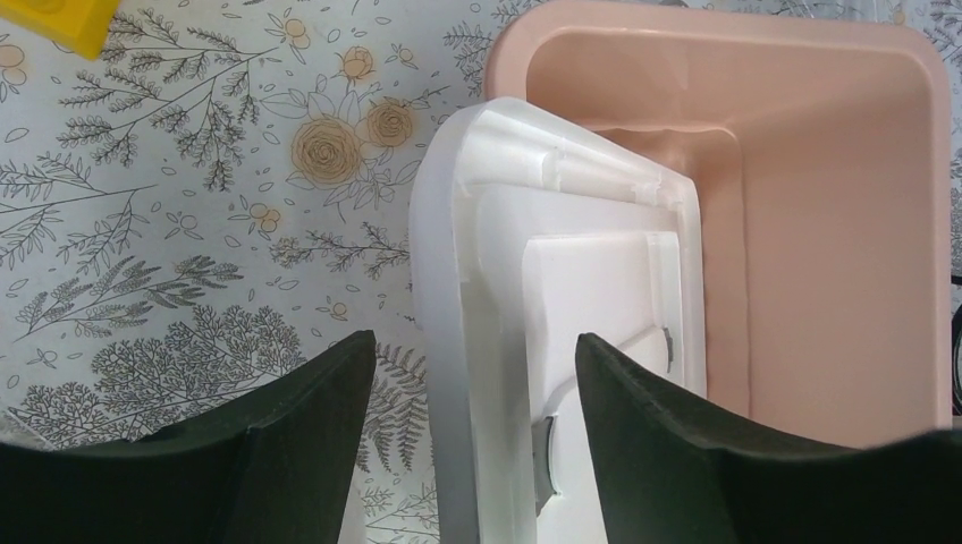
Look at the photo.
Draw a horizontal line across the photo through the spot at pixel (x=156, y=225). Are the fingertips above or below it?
below

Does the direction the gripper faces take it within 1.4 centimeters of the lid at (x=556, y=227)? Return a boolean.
false

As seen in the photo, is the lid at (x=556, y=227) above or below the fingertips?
above

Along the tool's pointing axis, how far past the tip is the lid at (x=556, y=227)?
3.5 centimeters

